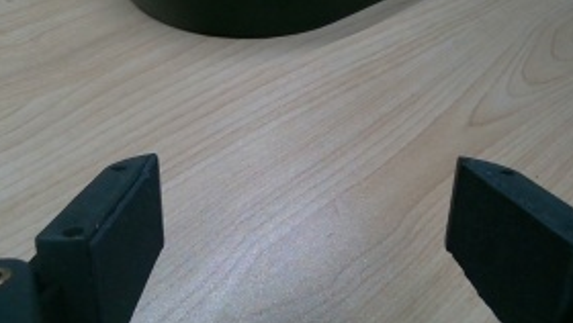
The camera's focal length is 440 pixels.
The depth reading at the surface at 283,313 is 129 millimetres.
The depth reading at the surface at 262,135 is 178 millimetres.
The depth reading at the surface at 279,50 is 218 millimetres.
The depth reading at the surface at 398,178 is 166 millimetres.
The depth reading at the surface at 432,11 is 250 millimetres.
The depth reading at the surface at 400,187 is 163 millimetres.
